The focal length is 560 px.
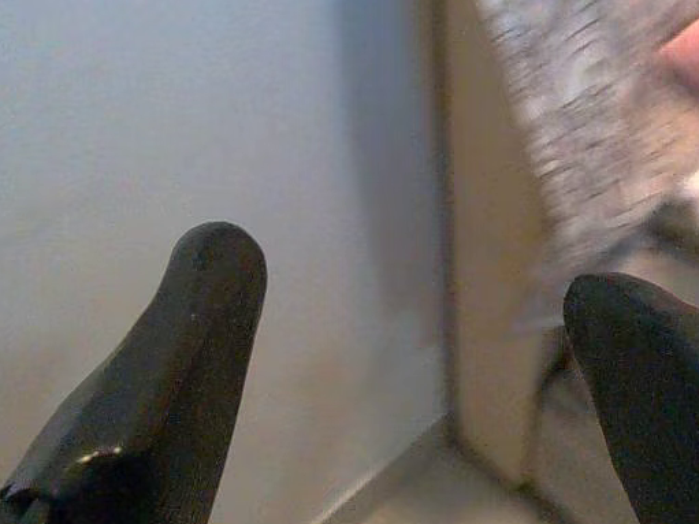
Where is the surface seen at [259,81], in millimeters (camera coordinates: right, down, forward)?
(-71, -142, 438)

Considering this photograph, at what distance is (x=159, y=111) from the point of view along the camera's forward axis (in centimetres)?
39.4

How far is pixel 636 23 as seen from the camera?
1.473 feet

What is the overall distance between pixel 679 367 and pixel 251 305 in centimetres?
6.5

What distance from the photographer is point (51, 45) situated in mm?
335

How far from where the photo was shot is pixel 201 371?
0.071 metres

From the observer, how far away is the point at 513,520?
84.6 centimetres

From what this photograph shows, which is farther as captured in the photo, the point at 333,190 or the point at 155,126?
the point at 333,190

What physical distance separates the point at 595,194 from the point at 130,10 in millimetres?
360

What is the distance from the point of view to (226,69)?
41.5cm

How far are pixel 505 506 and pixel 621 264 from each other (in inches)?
20.90

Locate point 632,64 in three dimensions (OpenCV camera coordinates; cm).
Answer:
(23.8, -16.5, 45.2)

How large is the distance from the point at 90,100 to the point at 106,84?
14mm

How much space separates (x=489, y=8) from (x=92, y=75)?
0.850ft

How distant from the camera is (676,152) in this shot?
1.500 ft

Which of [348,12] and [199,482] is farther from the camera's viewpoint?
[348,12]

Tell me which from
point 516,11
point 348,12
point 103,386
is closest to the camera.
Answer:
point 103,386

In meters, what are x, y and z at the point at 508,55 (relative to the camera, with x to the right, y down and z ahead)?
(0.108, -0.140, 0.369)

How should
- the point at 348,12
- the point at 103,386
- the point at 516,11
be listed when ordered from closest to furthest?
the point at 103,386, the point at 516,11, the point at 348,12

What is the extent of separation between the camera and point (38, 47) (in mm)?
331

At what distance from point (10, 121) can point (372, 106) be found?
297mm

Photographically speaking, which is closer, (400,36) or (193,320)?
(193,320)

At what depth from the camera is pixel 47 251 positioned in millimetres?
383
